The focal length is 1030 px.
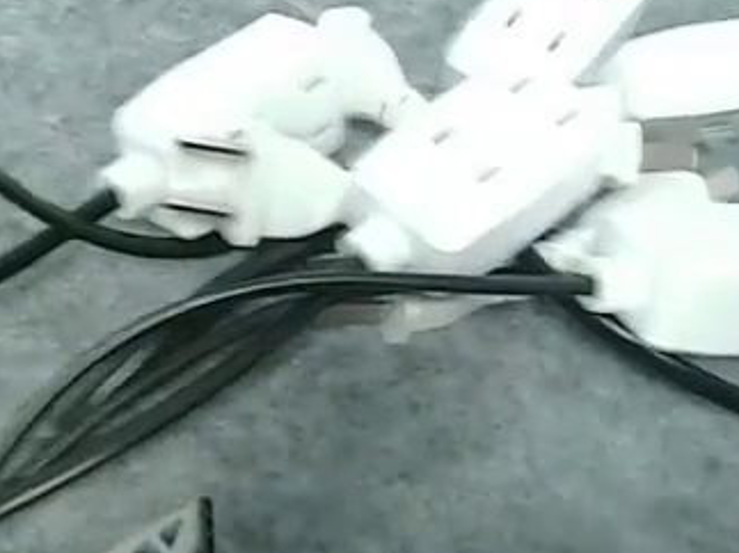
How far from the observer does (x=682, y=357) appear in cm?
18.5

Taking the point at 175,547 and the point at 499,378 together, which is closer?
the point at 175,547

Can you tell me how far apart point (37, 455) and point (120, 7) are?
106mm

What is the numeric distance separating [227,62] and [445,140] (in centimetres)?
4.3

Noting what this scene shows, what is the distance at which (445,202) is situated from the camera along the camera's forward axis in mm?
177

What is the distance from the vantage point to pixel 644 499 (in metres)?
0.173

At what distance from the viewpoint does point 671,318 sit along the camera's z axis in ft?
0.578

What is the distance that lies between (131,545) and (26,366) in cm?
7.4

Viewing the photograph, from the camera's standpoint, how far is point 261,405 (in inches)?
6.93

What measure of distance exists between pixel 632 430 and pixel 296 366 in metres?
0.059

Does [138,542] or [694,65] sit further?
[694,65]

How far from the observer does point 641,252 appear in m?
0.178

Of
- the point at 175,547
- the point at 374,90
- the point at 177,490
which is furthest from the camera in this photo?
the point at 374,90

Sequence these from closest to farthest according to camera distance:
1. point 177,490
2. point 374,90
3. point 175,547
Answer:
point 175,547 → point 177,490 → point 374,90

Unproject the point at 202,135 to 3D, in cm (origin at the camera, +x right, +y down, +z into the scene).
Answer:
(-2.9, -2.5, 18.1)

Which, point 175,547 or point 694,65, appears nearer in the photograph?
point 175,547

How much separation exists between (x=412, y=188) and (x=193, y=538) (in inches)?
3.29

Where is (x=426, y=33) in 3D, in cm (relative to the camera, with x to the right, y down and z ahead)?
(1.2, -5.2, 22.6)

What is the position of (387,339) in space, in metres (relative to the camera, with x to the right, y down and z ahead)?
(0.003, 0.011, 0.185)

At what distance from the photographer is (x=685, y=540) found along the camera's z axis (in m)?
0.170

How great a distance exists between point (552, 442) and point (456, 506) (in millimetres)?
21

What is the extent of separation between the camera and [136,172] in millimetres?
185

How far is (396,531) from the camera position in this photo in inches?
6.55
